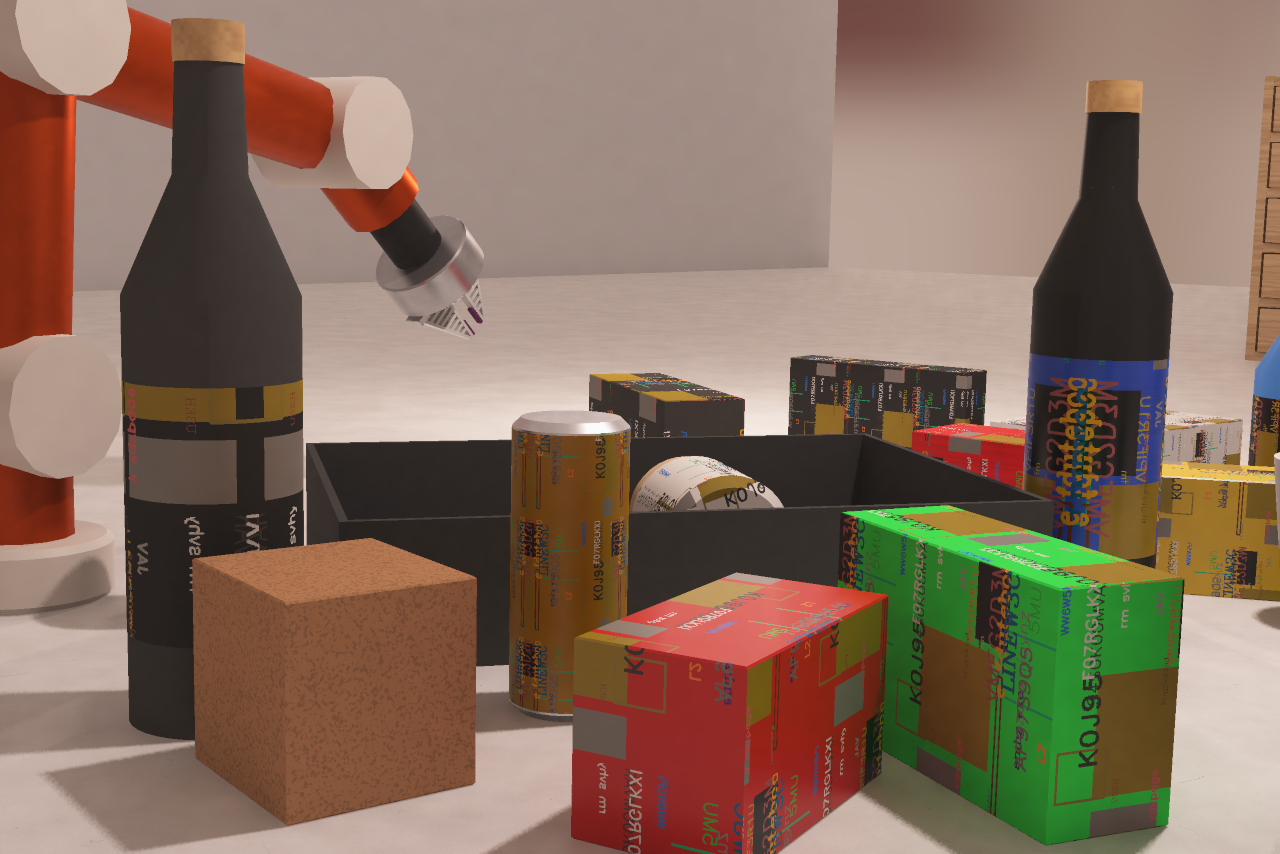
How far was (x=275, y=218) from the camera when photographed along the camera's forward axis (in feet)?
13.83

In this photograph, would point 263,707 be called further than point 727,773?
Yes

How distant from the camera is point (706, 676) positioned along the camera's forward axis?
55.9cm

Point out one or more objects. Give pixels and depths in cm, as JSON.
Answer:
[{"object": "box", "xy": [334, 676], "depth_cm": 60.5}]

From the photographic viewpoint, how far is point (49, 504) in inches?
35.95

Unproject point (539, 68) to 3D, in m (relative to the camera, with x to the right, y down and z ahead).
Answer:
(-0.303, -1.079, 4.932)

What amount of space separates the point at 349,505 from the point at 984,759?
52.6cm

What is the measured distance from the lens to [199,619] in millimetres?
656

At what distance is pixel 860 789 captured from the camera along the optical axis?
25.67 inches

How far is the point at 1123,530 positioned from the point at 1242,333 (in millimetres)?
2510

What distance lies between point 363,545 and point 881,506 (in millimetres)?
295

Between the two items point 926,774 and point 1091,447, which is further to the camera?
point 1091,447

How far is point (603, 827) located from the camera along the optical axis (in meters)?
0.59

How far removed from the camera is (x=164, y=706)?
694mm

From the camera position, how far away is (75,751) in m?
0.68

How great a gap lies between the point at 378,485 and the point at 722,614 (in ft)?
1.54

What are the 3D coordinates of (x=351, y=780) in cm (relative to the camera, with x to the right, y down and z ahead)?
(-10.8, 13.3, 61.4)

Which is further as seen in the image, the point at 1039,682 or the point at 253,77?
the point at 253,77
